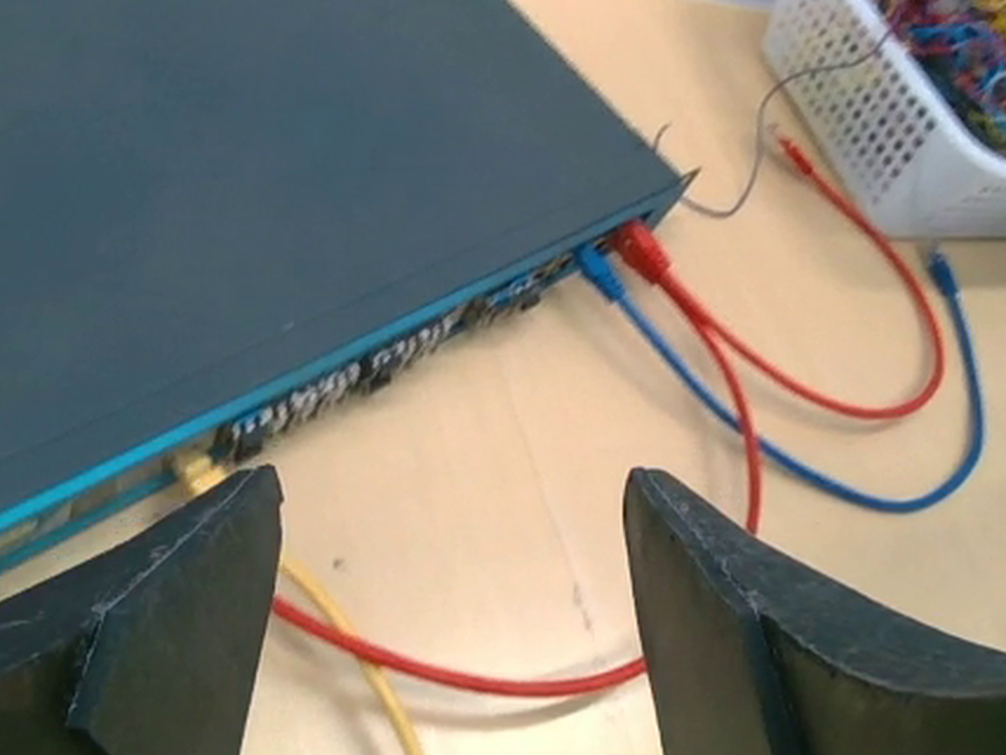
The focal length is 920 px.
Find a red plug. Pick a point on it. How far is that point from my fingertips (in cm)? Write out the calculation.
Where the fingertips would meet: at (452, 485), depth: about 14.9 cm
Red plug: at (635, 243), depth: about 48.5 cm
Forward = object depth - fingertip depth = 48.5 - 14.9 = 33.6 cm
Right of the fingertips: about 8.3 cm
Down from the fingertips: about -9.1 cm
Total distance = sqrt(forward^2 + right^2 + down^2) = sqrt(33.6^2 + 8.3^2 + (-9.1)^2) = 35.8 cm
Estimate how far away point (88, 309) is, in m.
0.330
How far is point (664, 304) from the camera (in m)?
0.511
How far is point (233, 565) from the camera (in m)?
0.126
